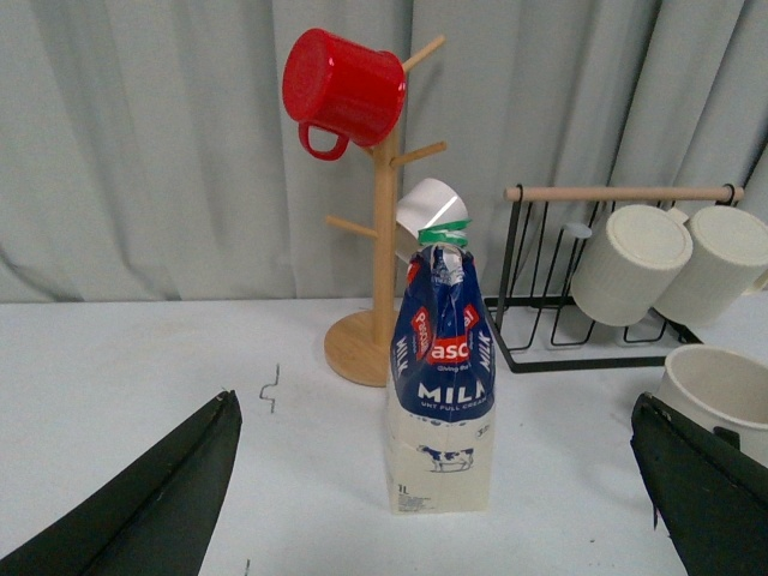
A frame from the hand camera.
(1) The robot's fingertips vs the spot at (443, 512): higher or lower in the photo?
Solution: higher
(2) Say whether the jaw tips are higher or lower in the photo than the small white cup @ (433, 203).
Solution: lower
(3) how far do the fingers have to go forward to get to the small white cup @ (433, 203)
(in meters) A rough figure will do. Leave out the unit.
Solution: 0.37
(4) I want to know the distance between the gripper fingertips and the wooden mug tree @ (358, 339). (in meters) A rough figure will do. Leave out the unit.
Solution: 0.43
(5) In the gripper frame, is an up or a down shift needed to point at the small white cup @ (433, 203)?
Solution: down
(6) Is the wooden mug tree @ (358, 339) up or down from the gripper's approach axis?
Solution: down
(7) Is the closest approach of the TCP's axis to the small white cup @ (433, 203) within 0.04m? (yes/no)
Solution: no
